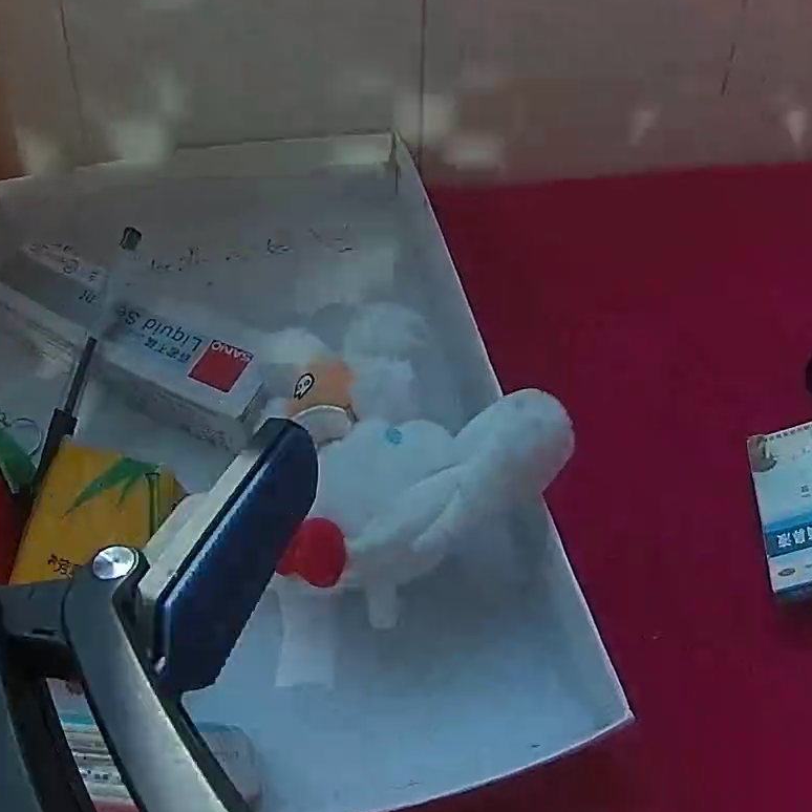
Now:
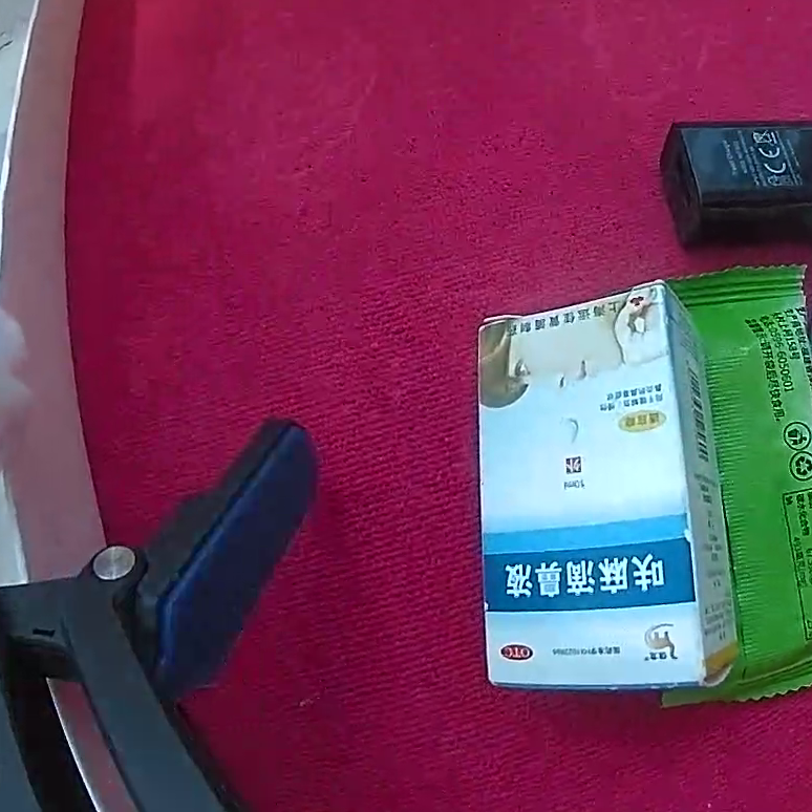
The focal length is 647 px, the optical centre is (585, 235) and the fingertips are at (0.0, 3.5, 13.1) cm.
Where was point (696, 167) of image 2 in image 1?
out of view
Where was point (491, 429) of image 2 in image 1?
[761, 481]
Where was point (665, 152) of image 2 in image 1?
[810, 363]
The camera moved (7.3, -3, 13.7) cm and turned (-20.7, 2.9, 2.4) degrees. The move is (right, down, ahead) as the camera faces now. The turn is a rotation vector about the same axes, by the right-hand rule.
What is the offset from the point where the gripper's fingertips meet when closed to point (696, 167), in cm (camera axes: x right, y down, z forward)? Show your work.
Same point in image 1: out of view, so can't triangulate
Depth ≈ 14.8 cm
Right of the camera = (x - centre x) * depth / focal length = (696 - 585) * 14.8 / 647 = 2.5 cm
Down from the camera = (y - centre y) * depth / focal length = (167 - 235) * 14.8 / 647 = -1.6 cm
Offset = (right, down, depth) - fingertips = (2.5, -1.6, 14.8) - (0.0, 3.5, 13.1) = (2.5, -5.1, 1.7) cm
Would the fingertips close on that exact spot? no
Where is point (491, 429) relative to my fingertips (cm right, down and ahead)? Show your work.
Same point in image 1: (761, 481)
Lens distortion: too large to triangulate
Depth ≈ 10.8 cm
Right of the camera ≈ -1.6 cm
Down from the camera ≈ 3.4 cm
Offset = (right, down, depth) - fingertips = (-1.6, 3.4, 10.8) - (0.0, 3.5, 13.1) = (-1.6, -0.1, -2.3) cm
Would the fingertips close on that exact spot? yes
